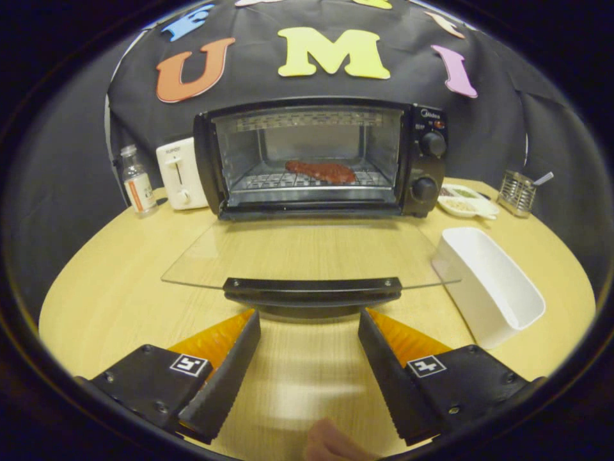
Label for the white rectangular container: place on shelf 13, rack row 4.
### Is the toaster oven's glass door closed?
No, it's open

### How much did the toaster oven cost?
The photo doesn't show what the toaster oven cost.

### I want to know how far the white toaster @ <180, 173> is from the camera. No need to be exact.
Approximately 321 mm

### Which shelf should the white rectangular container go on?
Shelf 13

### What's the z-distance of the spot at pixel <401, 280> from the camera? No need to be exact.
Approximately 194 mm

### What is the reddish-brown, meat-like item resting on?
The rack inside the toaster oven

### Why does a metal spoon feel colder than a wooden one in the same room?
Metal conducts heat away from your hand faster than wood does.

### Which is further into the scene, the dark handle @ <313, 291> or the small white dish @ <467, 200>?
The small white dish

